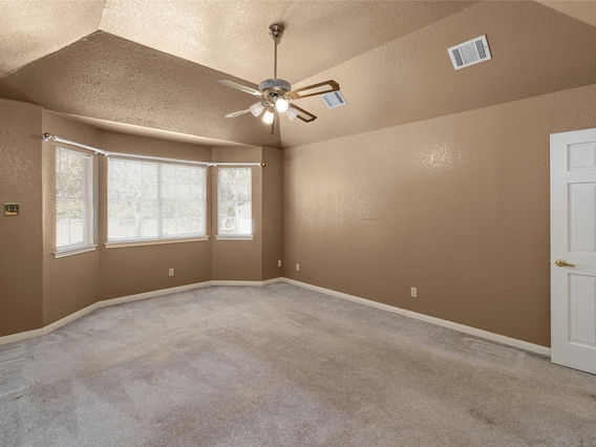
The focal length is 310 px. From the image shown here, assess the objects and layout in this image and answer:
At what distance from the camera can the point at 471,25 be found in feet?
8.88

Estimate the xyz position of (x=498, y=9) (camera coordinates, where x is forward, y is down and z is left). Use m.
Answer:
(2.53, -1.69, -1.58)

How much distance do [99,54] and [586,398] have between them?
508 cm

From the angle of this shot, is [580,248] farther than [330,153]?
No

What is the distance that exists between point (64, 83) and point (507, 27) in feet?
13.8

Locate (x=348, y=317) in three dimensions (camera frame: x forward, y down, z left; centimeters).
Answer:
(416, 125, -67)

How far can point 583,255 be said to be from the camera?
2.85 meters

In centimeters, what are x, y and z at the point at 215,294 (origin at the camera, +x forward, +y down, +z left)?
(506, 117, 136)

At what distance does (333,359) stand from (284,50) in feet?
10.1

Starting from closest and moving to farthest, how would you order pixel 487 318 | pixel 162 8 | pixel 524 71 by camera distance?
pixel 162 8
pixel 524 71
pixel 487 318

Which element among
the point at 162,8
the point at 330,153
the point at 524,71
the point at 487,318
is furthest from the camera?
the point at 330,153

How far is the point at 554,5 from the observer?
7.29 feet

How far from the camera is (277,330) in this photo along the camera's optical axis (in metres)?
3.66

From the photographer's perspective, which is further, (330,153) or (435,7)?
(330,153)

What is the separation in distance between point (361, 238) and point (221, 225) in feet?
8.32

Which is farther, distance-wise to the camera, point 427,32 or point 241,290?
point 241,290

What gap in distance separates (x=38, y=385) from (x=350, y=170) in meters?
4.36

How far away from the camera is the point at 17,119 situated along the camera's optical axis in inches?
125

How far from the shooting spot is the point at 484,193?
3.53 metres

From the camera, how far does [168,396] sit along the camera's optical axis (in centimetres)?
232

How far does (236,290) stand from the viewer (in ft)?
17.5

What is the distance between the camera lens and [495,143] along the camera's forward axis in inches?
135

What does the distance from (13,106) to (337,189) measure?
417cm
